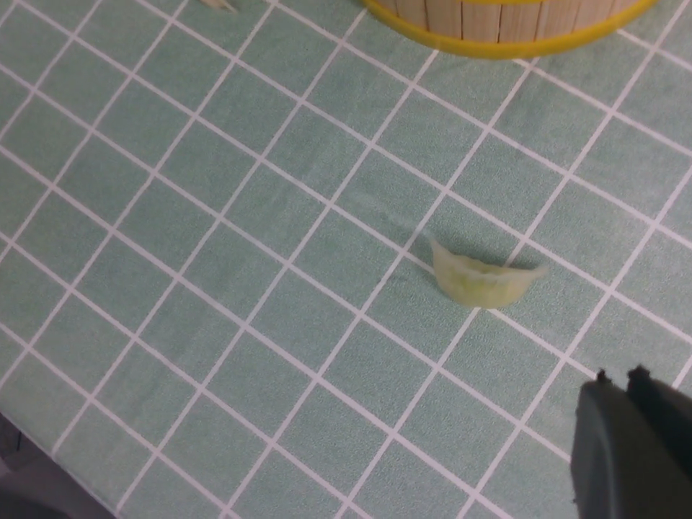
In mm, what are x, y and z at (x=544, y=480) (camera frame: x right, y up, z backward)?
(95, -105, -309)

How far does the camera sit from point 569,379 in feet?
1.034

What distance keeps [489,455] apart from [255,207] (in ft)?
0.584

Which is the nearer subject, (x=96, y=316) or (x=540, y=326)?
(x=540, y=326)

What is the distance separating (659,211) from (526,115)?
0.082m

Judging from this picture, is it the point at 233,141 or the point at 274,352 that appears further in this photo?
the point at 233,141

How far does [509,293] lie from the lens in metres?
0.314

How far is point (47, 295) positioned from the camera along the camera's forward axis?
0.375 metres

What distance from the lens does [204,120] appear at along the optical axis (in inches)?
14.83

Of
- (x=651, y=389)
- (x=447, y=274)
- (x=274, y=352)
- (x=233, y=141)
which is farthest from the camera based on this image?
(x=233, y=141)

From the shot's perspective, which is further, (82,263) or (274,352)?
(82,263)

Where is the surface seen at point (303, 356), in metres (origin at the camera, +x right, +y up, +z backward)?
(-0.022, -0.051, -0.342)

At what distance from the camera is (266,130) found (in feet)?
1.209

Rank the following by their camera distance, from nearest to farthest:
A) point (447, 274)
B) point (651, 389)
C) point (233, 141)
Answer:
1. point (651, 389)
2. point (447, 274)
3. point (233, 141)

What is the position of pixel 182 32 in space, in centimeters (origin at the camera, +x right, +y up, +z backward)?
(-9.5, 13.3, -39.0)

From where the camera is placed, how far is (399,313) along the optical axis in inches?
13.24

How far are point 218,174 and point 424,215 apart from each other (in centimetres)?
11.9

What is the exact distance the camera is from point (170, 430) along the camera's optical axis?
348mm

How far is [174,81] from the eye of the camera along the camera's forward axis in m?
0.385

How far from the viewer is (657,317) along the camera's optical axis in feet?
1.028

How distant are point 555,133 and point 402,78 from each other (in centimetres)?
8.7

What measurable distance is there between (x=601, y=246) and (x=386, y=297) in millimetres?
110

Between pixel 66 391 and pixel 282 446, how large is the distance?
12.6 cm
